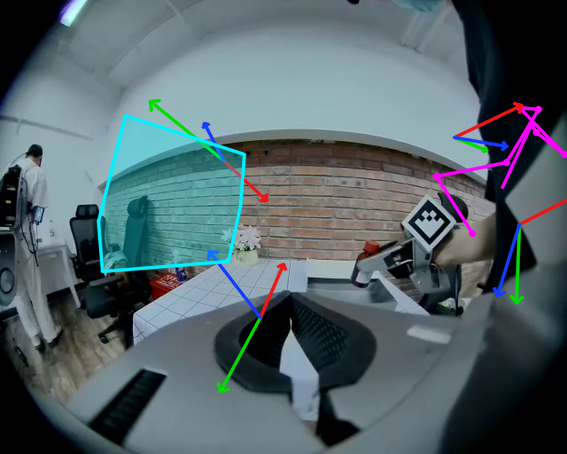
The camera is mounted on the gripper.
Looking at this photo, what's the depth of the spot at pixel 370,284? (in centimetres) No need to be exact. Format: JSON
{"value_cm": 38}
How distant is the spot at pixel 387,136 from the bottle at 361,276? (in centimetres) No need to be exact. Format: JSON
{"value_cm": 73}
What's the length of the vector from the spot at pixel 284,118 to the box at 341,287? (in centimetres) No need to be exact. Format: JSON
{"value_cm": 79}
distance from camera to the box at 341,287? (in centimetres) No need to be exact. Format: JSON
{"value_cm": 40}
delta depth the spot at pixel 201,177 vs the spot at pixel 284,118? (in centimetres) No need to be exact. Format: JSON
{"value_cm": 22}
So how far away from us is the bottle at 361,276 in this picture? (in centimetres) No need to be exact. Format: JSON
{"value_cm": 25}
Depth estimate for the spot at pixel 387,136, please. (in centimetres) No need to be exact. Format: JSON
{"value_cm": 51}
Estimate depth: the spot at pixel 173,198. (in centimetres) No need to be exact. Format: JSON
{"value_cm": 83}
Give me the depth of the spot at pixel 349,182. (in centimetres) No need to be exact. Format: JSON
{"value_cm": 69}
